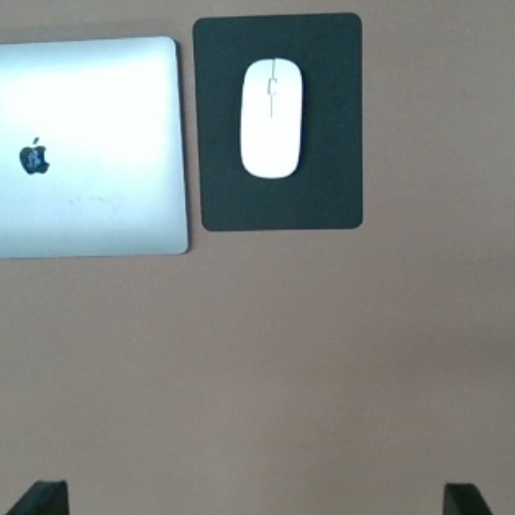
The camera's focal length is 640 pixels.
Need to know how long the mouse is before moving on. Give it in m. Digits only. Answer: 0.113
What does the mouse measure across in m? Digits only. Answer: 0.056
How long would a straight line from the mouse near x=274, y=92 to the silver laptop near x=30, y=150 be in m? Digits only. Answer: 0.254
